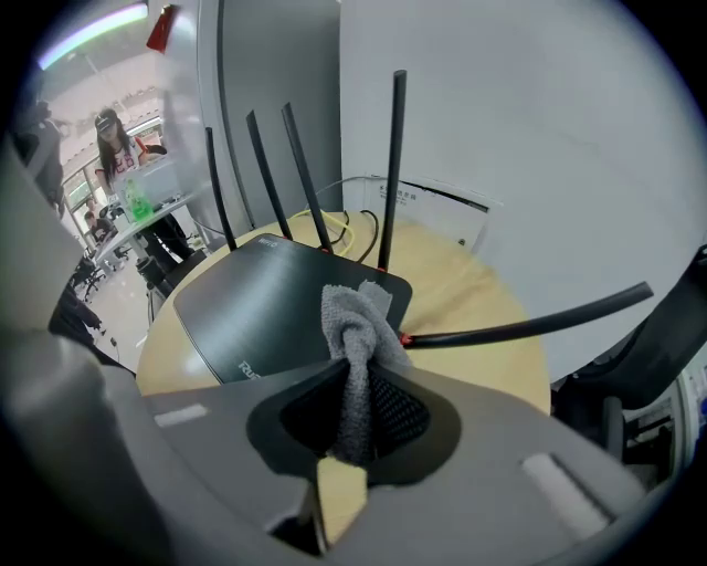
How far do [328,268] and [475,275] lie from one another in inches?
9.06

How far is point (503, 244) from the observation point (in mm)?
267

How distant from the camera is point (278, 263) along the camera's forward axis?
19.0 cm

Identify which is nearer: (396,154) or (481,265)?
(396,154)

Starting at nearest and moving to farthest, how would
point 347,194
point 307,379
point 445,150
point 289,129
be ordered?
point 307,379
point 289,129
point 445,150
point 347,194

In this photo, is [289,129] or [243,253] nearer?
[289,129]

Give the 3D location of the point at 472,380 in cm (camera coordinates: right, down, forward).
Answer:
(11.2, 9.5, 12.6)

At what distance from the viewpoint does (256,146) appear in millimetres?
166

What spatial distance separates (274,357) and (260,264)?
12.4 cm

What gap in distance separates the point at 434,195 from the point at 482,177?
0.329 ft

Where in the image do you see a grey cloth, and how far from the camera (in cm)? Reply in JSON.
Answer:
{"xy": [354, 320], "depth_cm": 11.1}

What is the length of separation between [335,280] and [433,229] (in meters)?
0.284

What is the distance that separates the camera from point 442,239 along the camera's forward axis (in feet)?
1.039

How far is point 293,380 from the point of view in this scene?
7.2cm

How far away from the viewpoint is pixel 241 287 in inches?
6.41

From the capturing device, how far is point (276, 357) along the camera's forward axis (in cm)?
11.2

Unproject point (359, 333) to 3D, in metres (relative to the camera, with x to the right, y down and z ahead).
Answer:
(0.003, 0.035, 0.108)

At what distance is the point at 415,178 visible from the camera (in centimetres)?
32.3
